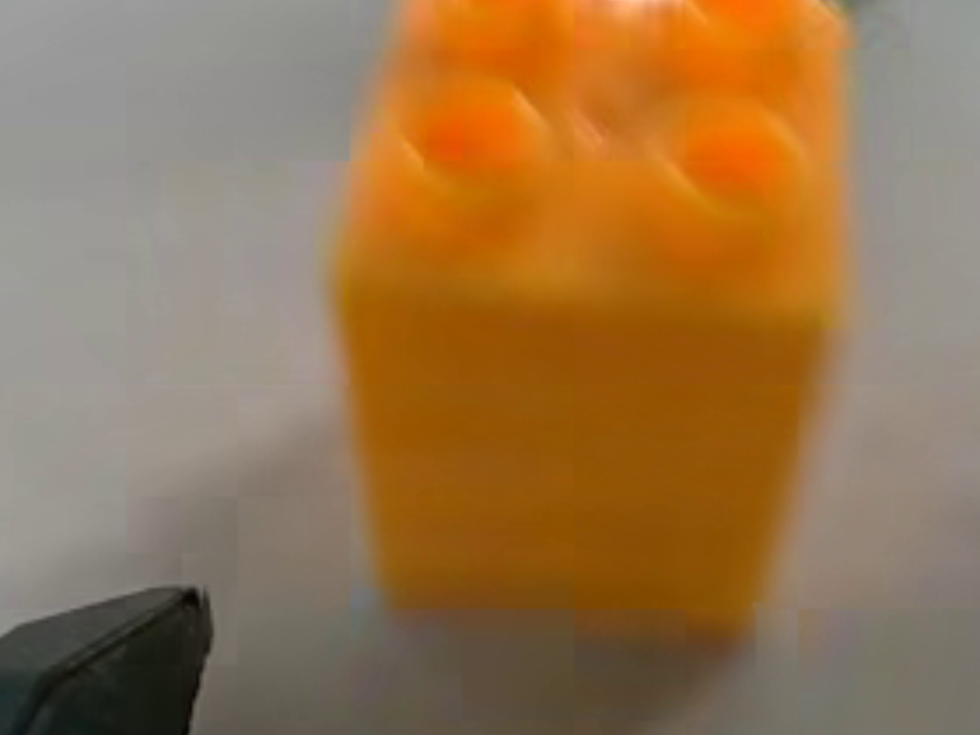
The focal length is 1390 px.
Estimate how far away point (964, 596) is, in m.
0.105
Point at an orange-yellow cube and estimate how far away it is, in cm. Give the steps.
Position in the image: (593, 222)
Opposite edges: (333, 276), (840, 292)
Apparent size = √((840 − 333)² + (292 − 276)²) = 507 px
Real size ≈ 3.0 cm
Distance from the camera = focal length × real size ÷ apparent size = 1390 × 3.0 ÷ 507 = 8.2 cm
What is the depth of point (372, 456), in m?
0.094
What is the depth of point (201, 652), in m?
0.104
